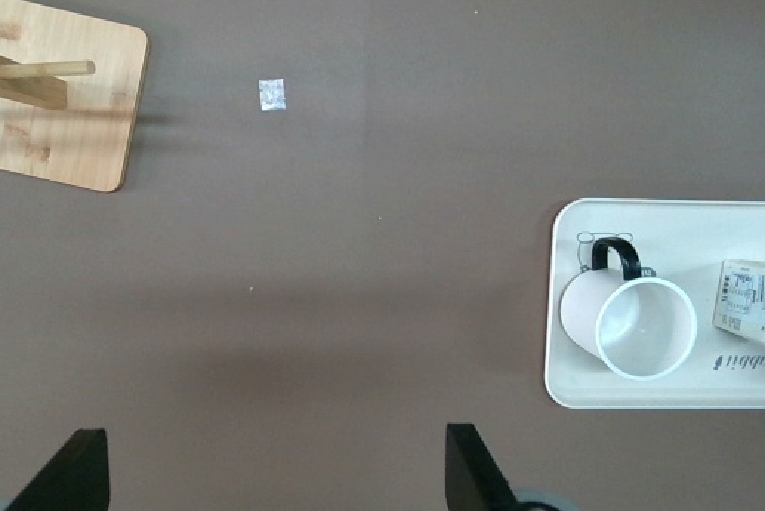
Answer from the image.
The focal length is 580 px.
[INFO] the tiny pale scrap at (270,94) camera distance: 564 mm
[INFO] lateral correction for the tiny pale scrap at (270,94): left
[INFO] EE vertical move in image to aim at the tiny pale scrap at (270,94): up
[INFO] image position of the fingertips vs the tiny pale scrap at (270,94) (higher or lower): lower
